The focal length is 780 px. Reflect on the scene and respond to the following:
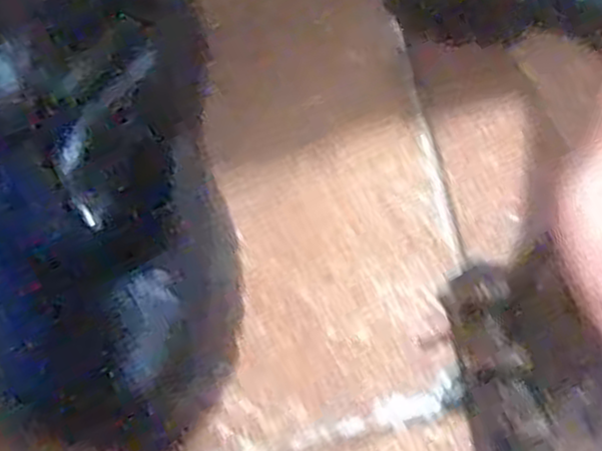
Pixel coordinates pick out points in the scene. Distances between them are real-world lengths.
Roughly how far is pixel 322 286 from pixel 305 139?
9.3 cm

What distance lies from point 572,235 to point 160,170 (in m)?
0.215

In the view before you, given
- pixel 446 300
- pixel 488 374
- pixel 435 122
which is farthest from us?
pixel 435 122

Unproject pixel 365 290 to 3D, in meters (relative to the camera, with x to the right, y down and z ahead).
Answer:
(0.032, 0.031, 0.390)

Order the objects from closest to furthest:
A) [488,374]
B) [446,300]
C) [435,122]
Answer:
1. [488,374]
2. [446,300]
3. [435,122]

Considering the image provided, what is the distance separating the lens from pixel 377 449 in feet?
1.154

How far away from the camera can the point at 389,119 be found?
17.16 inches

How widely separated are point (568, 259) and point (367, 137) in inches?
7.98

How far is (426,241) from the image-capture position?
39.2 cm

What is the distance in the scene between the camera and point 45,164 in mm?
379

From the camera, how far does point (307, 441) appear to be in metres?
0.363

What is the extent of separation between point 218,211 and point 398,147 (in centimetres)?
9.8

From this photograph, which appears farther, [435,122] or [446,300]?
[435,122]

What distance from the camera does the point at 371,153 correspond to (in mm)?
429

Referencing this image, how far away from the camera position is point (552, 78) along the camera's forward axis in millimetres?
417

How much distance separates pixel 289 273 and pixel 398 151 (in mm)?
86

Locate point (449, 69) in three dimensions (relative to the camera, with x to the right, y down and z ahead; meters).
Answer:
(0.084, -0.089, 0.439)

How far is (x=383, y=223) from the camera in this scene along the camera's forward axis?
1.328 ft

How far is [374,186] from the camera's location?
418 millimetres

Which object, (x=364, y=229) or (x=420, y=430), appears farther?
(x=364, y=229)

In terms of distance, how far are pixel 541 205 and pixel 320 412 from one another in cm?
14.2

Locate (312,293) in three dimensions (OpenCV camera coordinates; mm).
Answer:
(8, 33, 398)

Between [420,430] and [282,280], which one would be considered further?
[282,280]
